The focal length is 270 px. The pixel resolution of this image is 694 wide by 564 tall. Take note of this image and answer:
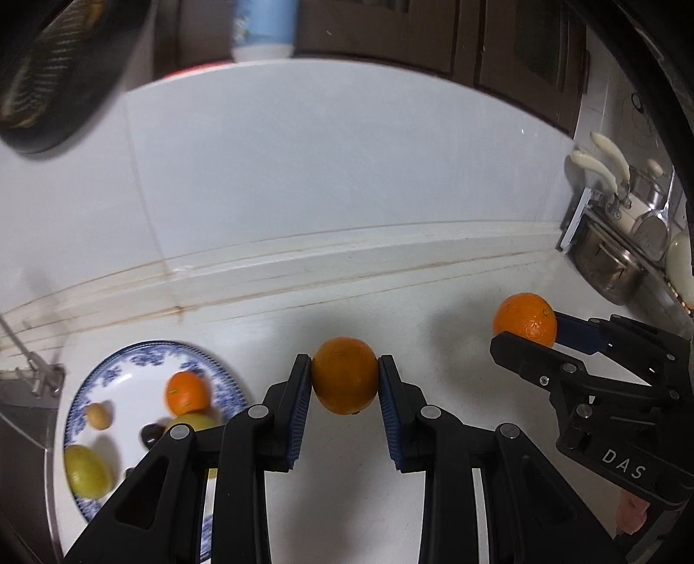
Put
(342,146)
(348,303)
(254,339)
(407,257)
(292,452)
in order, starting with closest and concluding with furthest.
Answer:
(292,452), (342,146), (254,339), (348,303), (407,257)

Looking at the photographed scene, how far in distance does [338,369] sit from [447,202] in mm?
293

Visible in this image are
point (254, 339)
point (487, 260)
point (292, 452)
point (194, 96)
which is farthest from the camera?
point (487, 260)

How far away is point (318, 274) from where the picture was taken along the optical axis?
0.31 meters

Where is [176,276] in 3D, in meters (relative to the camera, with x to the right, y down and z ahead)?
(-0.185, -0.020, 0.252)

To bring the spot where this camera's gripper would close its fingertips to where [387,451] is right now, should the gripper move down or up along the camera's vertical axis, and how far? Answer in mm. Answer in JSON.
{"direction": "down", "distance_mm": 90}

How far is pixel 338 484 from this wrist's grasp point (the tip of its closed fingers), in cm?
11.1

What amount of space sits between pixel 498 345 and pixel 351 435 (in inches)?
5.23

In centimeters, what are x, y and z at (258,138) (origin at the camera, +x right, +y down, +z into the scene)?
(-7.6, -13.8, 19.9)

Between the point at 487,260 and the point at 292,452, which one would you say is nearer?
the point at 292,452

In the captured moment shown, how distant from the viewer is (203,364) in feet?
0.70

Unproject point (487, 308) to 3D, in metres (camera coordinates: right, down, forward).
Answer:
(0.186, 0.018, 0.310)

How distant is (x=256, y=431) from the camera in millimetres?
68

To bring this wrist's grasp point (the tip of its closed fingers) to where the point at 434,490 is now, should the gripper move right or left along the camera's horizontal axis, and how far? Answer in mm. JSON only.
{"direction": "right", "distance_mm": 21}

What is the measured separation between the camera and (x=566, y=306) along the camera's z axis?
1.062 feet

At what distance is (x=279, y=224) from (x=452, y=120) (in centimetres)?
22.6

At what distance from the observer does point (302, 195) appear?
0.25m

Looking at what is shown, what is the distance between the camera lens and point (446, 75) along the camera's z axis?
0.25m

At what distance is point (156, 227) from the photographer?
0.710 feet

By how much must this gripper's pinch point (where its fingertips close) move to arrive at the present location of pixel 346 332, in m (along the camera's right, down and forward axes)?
(0.003, 0.004, 0.141)

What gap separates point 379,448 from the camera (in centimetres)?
18.5

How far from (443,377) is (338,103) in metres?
0.27

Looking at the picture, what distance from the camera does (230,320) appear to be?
0.890 feet

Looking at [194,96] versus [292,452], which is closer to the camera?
[292,452]

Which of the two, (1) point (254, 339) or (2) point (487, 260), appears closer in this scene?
(1) point (254, 339)

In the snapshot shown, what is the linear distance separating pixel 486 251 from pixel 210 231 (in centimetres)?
38.9

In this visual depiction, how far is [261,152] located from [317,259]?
0.437ft
